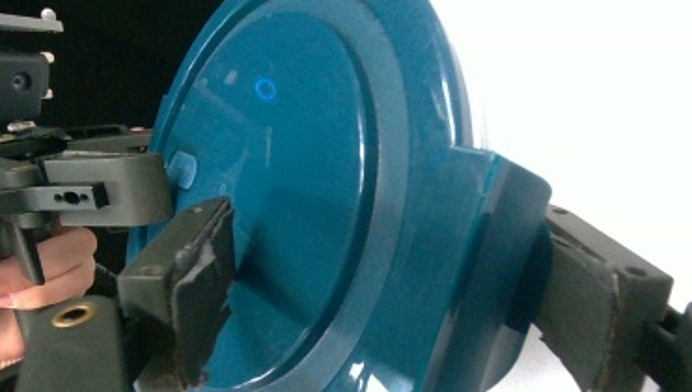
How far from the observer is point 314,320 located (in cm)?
8.2

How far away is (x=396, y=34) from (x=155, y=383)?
8.0 centimetres

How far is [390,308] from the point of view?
7.0 centimetres

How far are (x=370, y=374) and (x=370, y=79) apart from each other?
0.189 feet

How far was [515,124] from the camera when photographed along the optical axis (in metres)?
0.14

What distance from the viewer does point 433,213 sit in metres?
0.07

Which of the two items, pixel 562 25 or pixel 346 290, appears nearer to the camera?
pixel 346 290

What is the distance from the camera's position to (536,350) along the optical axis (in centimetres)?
11.6

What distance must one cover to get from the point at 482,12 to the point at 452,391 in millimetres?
139

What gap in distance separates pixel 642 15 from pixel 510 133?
1.83 inches

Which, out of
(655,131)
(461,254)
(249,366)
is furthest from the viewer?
(655,131)

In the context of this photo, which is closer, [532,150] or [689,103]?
[689,103]

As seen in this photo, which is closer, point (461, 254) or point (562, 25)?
point (461, 254)

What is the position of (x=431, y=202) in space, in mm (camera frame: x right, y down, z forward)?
(14, 1, 68)

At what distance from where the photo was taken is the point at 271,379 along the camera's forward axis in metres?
0.09

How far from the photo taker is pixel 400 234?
0.07 metres

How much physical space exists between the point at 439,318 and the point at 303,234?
0.04 meters

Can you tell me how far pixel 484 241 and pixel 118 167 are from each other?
113mm

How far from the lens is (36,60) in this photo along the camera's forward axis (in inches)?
7.50

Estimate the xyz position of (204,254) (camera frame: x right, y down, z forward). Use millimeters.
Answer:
(-29, 12, 82)

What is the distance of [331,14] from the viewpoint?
0.10 m

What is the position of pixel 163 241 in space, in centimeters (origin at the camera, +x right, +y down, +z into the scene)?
(-3.7, 0.9, 8.1)

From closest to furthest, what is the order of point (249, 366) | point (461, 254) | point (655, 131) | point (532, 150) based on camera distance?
point (461, 254) < point (249, 366) < point (655, 131) < point (532, 150)
